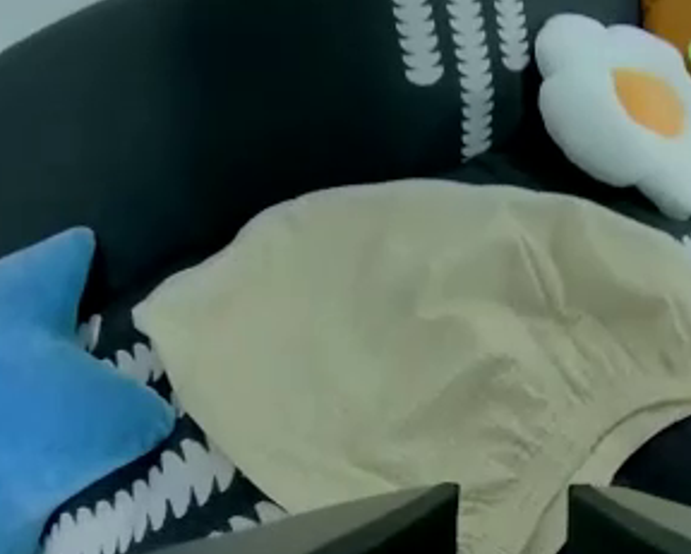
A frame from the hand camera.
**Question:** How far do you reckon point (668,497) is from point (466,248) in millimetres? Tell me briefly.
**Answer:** The distance is about 224 mm.

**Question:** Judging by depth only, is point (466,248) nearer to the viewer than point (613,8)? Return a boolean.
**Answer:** True

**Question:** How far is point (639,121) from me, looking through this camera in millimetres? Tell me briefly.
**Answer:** I'd estimate 312 mm.

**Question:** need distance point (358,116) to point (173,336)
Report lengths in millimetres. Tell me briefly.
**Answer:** Approximately 284 mm.

